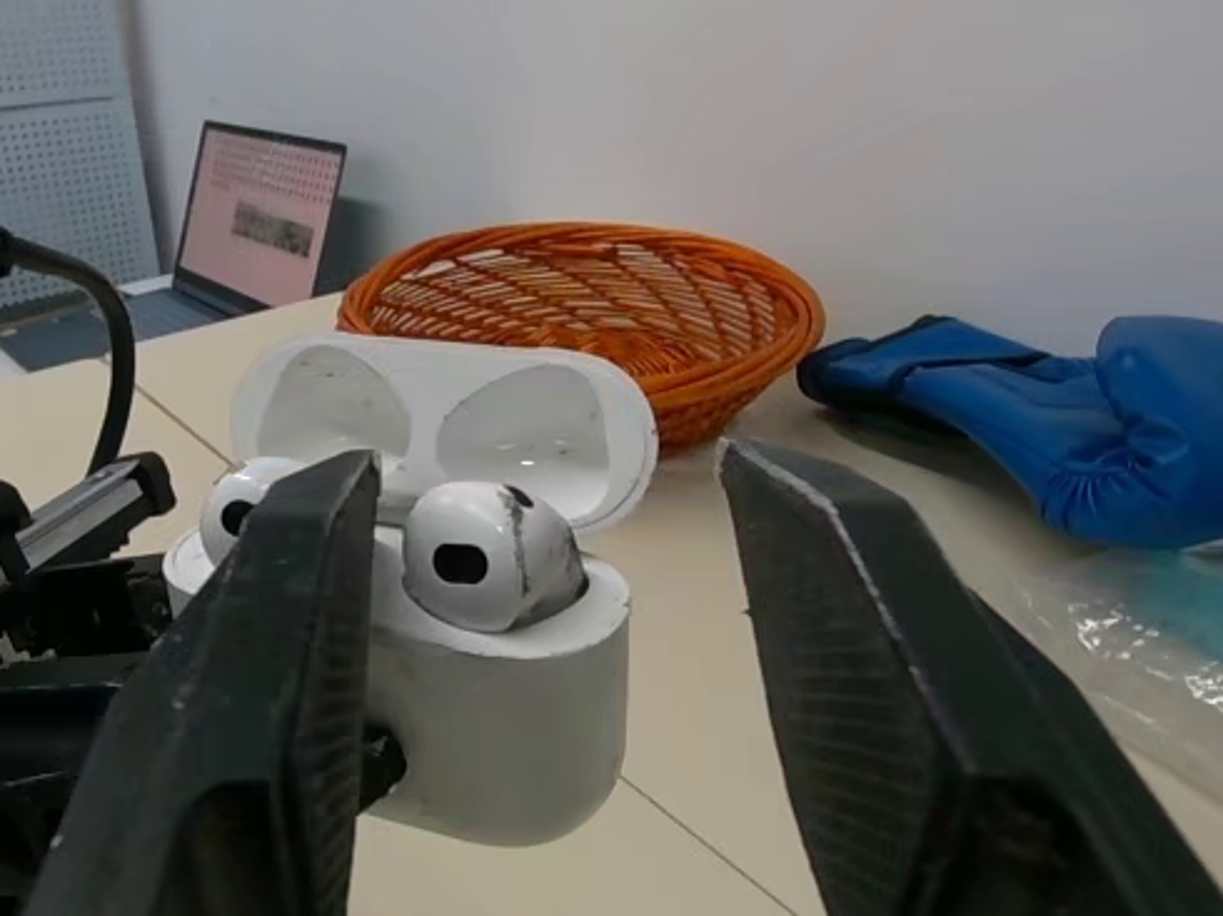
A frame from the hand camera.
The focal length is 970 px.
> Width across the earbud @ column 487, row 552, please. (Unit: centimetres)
2 centimetres
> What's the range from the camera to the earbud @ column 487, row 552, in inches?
4 inches
